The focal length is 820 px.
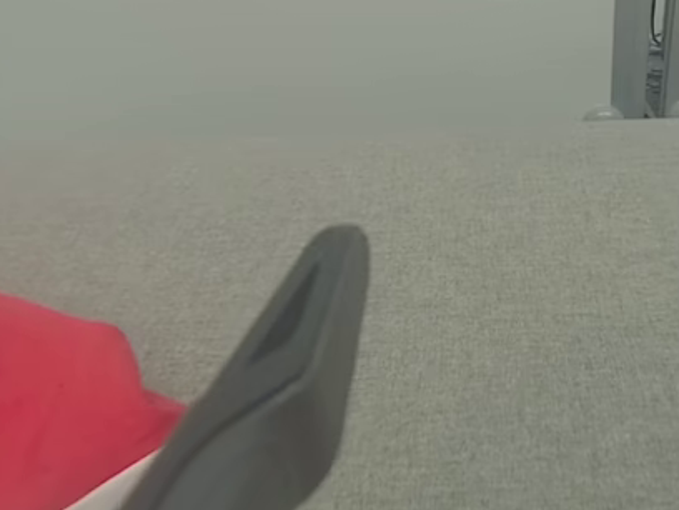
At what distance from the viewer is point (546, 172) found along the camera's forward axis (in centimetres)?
35.1

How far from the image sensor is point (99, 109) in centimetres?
74.2

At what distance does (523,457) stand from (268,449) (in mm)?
158

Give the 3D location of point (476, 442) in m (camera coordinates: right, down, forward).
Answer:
(0.038, 0.052, 0.228)

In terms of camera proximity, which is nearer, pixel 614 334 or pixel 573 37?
pixel 614 334

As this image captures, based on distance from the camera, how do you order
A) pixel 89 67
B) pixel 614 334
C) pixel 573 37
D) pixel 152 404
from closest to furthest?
pixel 152 404 < pixel 614 334 < pixel 573 37 < pixel 89 67

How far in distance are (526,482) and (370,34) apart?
506 millimetres

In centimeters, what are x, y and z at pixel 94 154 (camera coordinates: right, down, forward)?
(-11.7, -5.0, 43.6)

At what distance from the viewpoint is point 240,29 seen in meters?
0.677

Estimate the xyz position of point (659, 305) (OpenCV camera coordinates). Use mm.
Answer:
(105, 18, 258)

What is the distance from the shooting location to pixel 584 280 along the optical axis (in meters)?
0.277

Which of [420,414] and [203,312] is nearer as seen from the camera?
[420,414]

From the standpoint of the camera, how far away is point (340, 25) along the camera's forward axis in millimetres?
660

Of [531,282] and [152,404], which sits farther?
[531,282]

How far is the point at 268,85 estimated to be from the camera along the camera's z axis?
0.701 meters

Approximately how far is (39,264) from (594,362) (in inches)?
8.46

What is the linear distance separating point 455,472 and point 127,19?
564mm

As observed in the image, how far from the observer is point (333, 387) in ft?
0.284

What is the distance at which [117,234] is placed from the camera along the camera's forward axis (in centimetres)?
35.6

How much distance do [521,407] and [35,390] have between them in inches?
5.04

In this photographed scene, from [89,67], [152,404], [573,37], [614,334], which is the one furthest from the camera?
[89,67]

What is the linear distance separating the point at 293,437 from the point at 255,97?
2.131ft

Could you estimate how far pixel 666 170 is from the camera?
337mm
